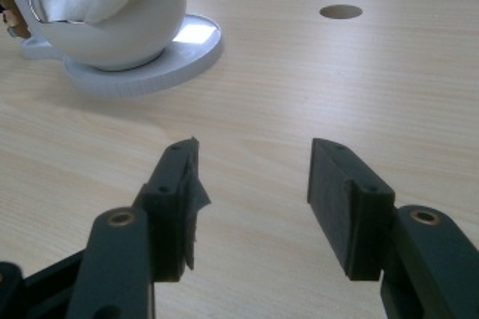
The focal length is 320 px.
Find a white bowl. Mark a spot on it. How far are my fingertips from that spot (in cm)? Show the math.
Where the fingertips would meet: at (251, 161), depth ≈ 11.2 cm
White bowl: at (116, 43), depth ≈ 25.6 cm
Forward = object depth − fingertip depth = 25.6 − 11.2 = 14.4 cm
Right of the fingertips ≈ -9.6 cm
Down from the fingertips ≈ -8.6 cm
Straight-line distance = √(forward² + right² + down²) = √(14.4² + (-9.6)² + (-8.6)²) = 19.3 cm
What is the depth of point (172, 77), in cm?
28.6
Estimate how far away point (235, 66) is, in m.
0.30
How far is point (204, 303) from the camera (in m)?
0.14
